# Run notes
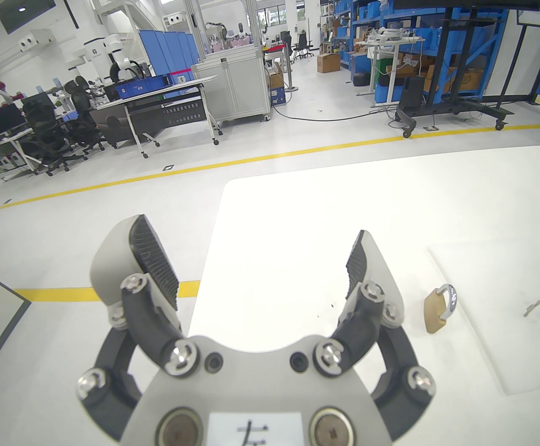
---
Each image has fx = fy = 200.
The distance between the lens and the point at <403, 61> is 243 centimeters.
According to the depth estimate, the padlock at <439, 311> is 22 centimeters from the camera.
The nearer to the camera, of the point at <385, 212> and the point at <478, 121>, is the point at <385, 212>.
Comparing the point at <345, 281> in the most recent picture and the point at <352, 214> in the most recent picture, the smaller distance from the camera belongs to the point at <345, 281> in the most recent picture.
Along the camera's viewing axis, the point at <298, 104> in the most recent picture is 335 centimeters out.
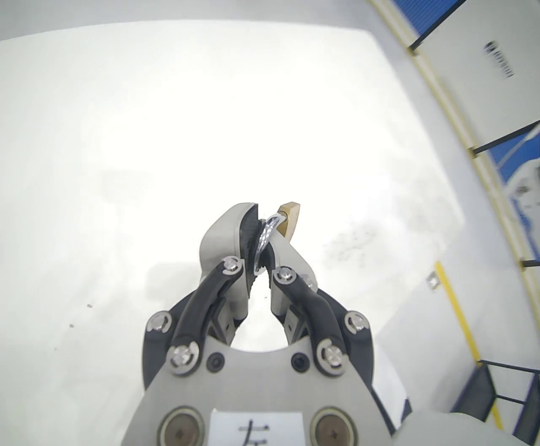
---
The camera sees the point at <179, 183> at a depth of 25 centimeters.
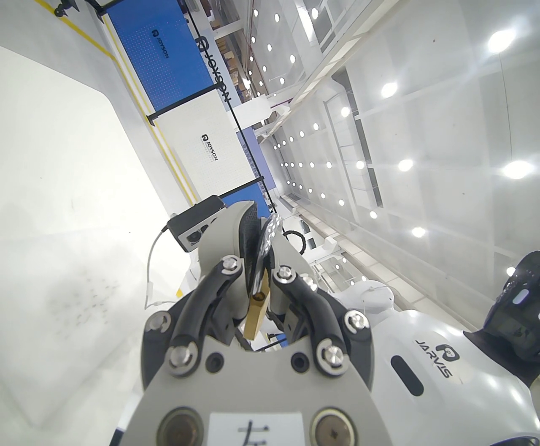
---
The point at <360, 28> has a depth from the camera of 333 centimeters.
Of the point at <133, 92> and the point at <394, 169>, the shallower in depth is the point at <133, 92>.
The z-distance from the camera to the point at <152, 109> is 275 centimeters.
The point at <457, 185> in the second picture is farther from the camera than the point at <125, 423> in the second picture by 181 centimeters.
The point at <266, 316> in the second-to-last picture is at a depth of 26 centimeters.
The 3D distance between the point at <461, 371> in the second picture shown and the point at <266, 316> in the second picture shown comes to 230 centimeters.
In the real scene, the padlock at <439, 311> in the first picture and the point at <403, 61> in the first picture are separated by 351 centimeters, point to point.
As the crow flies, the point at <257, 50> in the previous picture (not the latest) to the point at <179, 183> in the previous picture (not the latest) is 28 centimeters.
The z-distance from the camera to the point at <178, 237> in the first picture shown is 148 centimeters.
